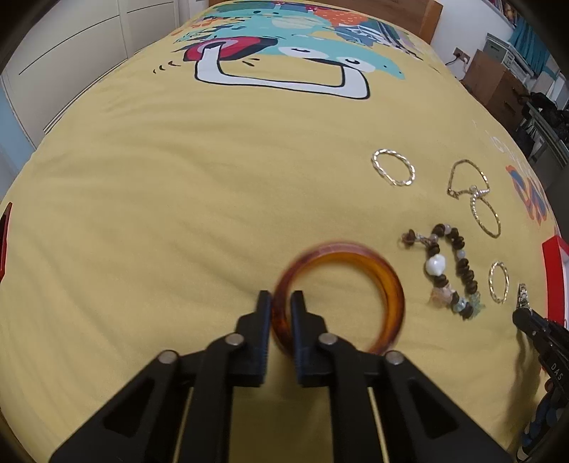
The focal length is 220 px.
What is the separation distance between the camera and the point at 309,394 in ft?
0.31

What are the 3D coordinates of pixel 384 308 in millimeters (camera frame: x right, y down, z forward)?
(60, 40, 114)

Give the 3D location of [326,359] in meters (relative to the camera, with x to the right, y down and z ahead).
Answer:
(0.016, 0.044, 0.071)

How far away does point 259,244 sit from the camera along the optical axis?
12.5 cm

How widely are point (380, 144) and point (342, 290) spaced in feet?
0.45

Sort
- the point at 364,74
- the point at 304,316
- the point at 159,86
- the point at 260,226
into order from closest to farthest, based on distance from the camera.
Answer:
the point at 304,316, the point at 260,226, the point at 159,86, the point at 364,74

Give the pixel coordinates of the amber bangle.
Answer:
(338, 296)

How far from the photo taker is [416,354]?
0.336 feet

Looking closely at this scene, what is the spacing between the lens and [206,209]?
0.13 meters

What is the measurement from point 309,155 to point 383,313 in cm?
12.1

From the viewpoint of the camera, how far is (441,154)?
0.18 meters

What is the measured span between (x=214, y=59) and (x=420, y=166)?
1.122 ft

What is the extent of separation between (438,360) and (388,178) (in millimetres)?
139

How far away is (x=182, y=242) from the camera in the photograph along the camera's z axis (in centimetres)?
12.3

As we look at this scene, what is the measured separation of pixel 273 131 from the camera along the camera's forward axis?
0.17m

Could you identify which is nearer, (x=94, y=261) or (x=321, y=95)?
(x=94, y=261)

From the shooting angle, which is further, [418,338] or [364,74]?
[364,74]

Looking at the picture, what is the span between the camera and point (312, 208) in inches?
5.40
